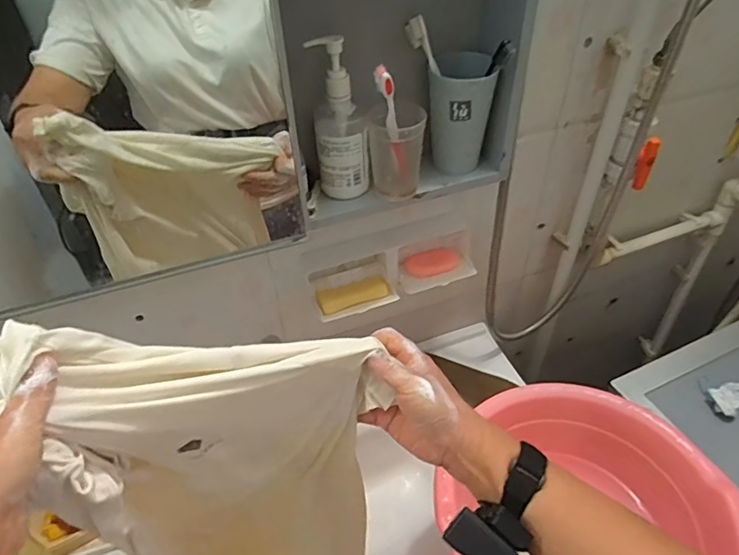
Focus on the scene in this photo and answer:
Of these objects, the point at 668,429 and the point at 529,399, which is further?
the point at 529,399

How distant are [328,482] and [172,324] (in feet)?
1.11

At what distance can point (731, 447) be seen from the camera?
2.310ft

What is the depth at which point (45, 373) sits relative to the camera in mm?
337

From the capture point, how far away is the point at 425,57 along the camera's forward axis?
578 millimetres

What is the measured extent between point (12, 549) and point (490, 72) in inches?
22.56

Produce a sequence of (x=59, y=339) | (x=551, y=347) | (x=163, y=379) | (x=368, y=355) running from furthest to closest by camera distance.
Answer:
(x=551, y=347), (x=368, y=355), (x=163, y=379), (x=59, y=339)

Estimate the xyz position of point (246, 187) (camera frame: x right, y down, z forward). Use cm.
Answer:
(-17.1, -12.6, 71.9)

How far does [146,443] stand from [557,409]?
563mm

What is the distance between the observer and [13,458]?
301mm

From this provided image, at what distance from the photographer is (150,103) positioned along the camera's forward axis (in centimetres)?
89.5

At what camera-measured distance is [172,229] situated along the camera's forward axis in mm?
711

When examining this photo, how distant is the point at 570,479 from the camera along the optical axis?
1.342ft

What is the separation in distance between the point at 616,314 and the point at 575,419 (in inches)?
19.56

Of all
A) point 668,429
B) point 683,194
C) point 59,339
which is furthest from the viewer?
point 683,194

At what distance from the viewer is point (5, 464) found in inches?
11.67

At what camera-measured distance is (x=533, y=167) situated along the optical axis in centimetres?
78.6

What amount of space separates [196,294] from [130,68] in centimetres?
42.3

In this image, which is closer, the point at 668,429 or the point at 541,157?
the point at 668,429

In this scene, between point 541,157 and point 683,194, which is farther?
point 683,194

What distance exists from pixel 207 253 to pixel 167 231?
6.7 cm

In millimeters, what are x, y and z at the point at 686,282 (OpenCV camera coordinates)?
(665, 11, 1079)

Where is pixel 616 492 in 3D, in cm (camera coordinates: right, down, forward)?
(34.3, 29.9, 71.7)
